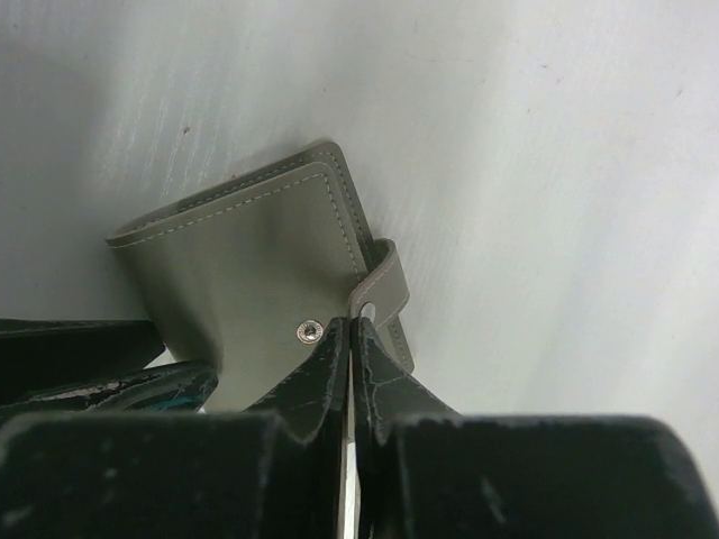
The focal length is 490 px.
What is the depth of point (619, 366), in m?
0.263
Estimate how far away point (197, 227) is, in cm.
14.1
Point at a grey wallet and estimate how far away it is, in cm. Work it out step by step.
Pixel: (256, 261)
Edge pixels: (163, 339), (394, 246)
Apparent size = sqrt((394 - 163)^2 + (339 - 246)^2) = 249 px
True size ≈ 8.1 cm
Depth = focal length * true size / apparent size = 490 * 8.1 / 249 = 15.9 cm
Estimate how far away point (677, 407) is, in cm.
29.4
